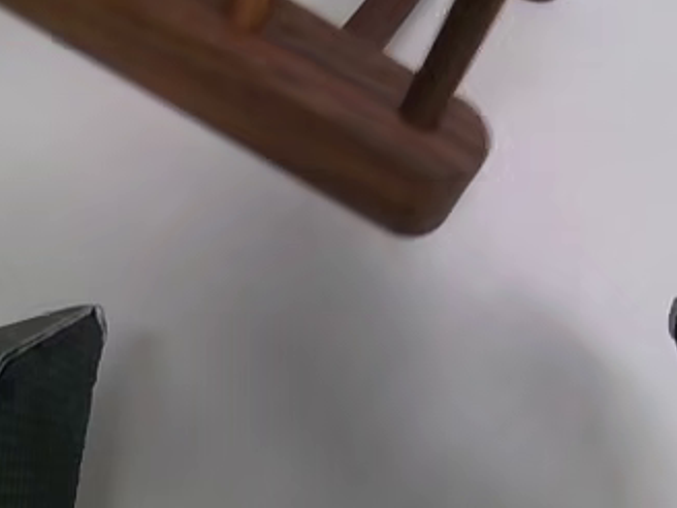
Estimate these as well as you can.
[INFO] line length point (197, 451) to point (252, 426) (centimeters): 0.9
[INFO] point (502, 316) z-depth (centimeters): 15.0
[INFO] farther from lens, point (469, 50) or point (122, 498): point (469, 50)
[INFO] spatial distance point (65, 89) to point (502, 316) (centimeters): 9.3
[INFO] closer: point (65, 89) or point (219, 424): point (219, 424)
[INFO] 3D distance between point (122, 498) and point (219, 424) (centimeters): 1.8
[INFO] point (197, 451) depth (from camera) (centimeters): 11.6
